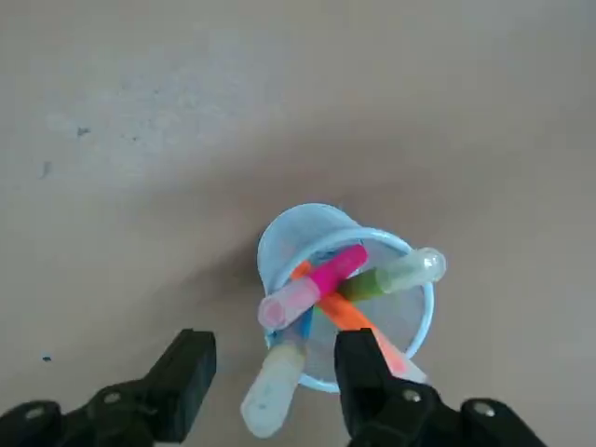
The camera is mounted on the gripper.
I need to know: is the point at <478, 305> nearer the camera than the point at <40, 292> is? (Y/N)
N
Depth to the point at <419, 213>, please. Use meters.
0.281 m
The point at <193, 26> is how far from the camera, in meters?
0.222 m
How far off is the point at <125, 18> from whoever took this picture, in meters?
0.214 m
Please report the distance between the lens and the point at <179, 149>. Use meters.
0.237 m
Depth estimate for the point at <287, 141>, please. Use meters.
0.249 m
